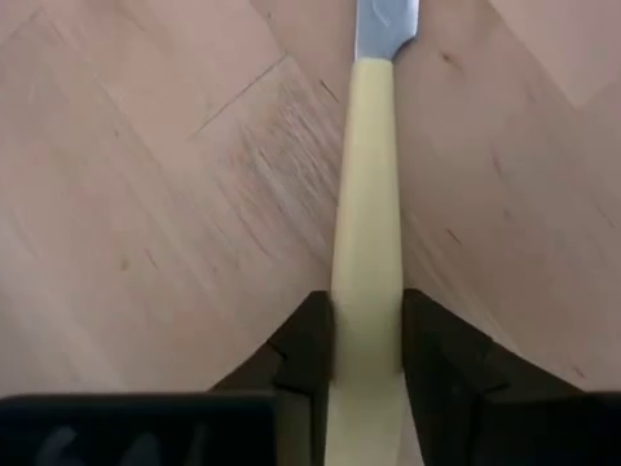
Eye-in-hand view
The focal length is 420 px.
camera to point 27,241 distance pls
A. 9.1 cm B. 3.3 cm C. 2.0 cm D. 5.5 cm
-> A
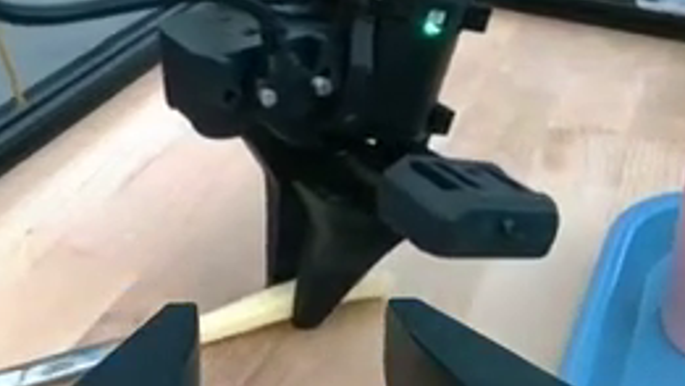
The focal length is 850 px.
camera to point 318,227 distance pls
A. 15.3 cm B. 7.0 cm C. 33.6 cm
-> C
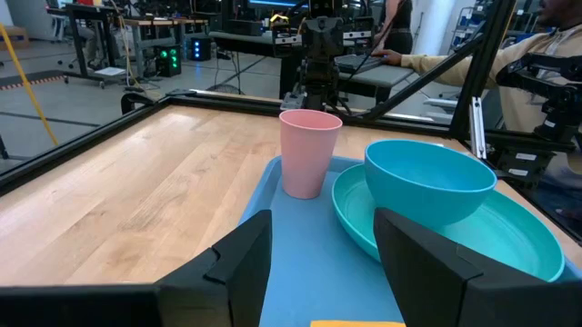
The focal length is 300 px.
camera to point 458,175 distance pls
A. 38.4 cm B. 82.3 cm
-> A
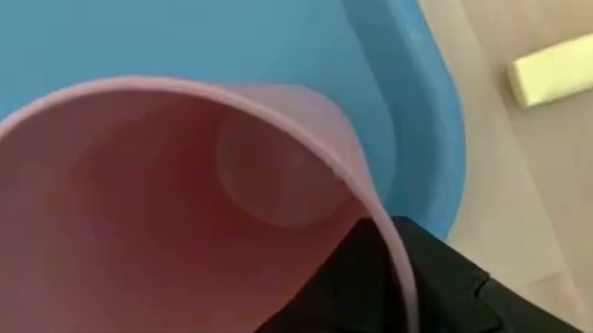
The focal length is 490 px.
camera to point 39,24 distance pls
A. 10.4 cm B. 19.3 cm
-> B
